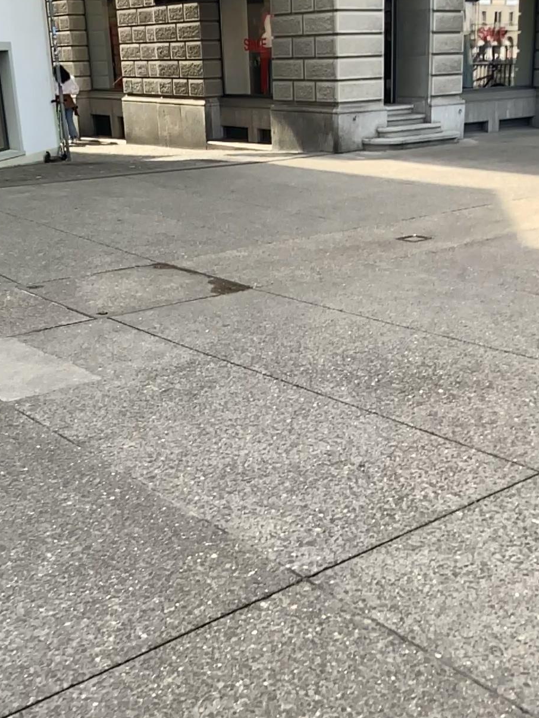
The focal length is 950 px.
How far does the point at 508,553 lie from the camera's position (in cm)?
278

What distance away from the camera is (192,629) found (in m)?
2.53

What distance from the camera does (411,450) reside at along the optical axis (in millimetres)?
3569

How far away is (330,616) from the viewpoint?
2544 mm

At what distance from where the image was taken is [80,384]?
15.0ft

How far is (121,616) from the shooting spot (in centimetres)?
261

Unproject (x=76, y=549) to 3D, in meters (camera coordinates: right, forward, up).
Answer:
(-0.61, 3.00, -0.60)

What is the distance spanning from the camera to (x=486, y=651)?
2.34 meters

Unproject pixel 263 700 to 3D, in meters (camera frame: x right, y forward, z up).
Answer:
(-0.01, 2.22, -0.81)

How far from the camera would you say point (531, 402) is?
13.0 feet

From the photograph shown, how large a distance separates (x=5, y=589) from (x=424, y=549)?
4.09 feet

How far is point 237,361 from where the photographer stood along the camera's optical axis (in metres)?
4.77

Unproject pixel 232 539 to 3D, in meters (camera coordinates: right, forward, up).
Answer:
(-0.12, 3.00, -0.58)
